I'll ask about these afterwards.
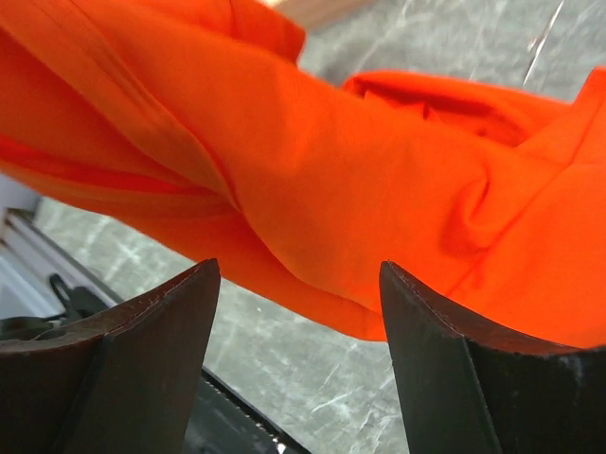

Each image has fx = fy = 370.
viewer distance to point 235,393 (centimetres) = 34.7
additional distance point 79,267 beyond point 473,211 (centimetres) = 26.6
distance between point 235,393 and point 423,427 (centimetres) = 29.5
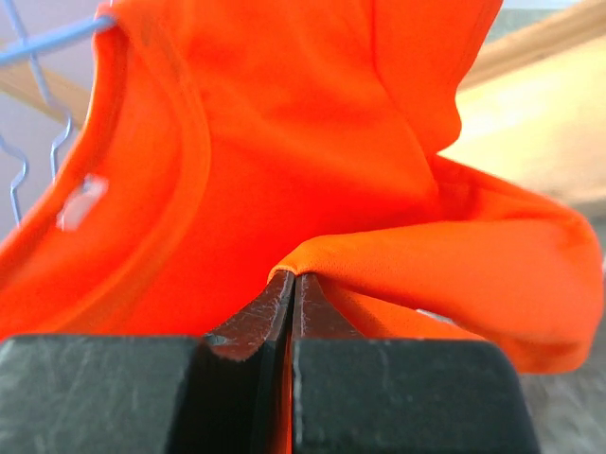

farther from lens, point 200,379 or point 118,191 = point 118,191
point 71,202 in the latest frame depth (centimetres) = 15.9
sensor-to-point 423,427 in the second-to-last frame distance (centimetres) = 9.1
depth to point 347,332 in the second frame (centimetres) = 7.9
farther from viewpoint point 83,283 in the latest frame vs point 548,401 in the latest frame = point 548,401 in the latest frame
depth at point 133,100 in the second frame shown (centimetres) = 16.1
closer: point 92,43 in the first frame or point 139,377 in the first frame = point 139,377 in the first frame
